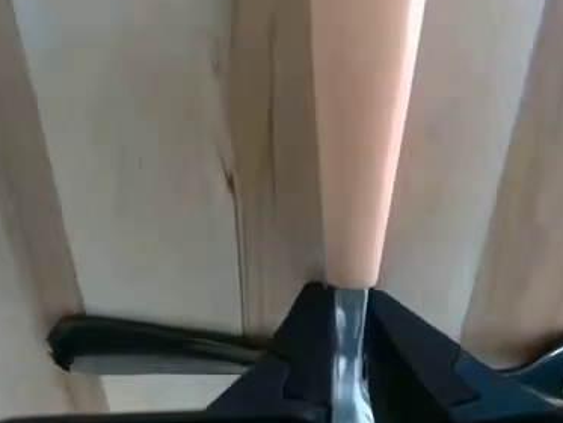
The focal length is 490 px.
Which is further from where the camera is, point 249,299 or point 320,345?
point 249,299

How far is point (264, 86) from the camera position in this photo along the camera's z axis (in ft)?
0.28

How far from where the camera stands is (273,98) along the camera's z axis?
3.43 inches

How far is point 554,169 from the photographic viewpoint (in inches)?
3.56

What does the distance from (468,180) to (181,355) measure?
75 mm

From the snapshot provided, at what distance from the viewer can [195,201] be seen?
0.321ft

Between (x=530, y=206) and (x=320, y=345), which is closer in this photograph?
(x=320, y=345)

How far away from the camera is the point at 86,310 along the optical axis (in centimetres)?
11.3

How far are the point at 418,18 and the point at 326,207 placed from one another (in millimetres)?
35

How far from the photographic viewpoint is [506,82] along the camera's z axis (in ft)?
0.27

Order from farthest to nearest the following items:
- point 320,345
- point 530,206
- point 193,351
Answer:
point 193,351
point 530,206
point 320,345

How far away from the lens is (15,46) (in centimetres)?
8.5

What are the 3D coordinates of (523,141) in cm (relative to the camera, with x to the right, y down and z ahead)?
(4.5, -1.3, 8.8)

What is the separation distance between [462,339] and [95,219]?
8.6cm

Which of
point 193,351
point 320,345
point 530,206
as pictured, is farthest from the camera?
point 193,351

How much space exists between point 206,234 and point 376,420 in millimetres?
48

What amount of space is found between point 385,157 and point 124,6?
0.160 feet

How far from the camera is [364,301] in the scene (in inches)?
3.75

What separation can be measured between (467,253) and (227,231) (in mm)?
50

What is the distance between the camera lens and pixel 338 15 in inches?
2.86

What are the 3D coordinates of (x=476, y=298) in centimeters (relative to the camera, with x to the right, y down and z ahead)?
(4.3, 1.9, 10.6)

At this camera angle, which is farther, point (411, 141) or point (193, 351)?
point (193, 351)

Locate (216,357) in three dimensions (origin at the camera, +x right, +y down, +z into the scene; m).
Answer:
(-0.015, 0.034, 0.116)
